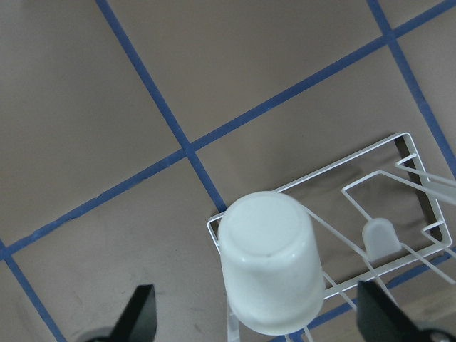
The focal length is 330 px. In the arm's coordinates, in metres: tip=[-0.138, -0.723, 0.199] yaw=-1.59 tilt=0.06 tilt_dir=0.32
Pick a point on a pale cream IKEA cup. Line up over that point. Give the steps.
Pale cream IKEA cup: at (271, 266)
Where the gripper would land: (250, 264)
Gap right in the image: about 0.013 m
Gap up in the image: about -0.002 m
Image right, in the arm's axes = (cos(yaw), sin(yaw)) = (cos(-1.59), sin(-1.59)) = (-0.019, -1.000)
Image up, in the arm's axes = (-sin(yaw), cos(yaw)) = (1.000, -0.019)
Move = gap right * image right + gap up * image up = 0.013 * (-0.019, -1.000) + (-0.002) * (1.000, -0.019) = (-0.002, -0.013) m
Target = tip + move = (-0.138, -0.723) + (-0.002, -0.013) = (-0.140, -0.736) m
Length of the move = sqrt((-0.002)^2 + (-0.013)^2) = 0.013 m
Lined up to begin with (within 0.02 m)? 0.013 < 0.02, so yes
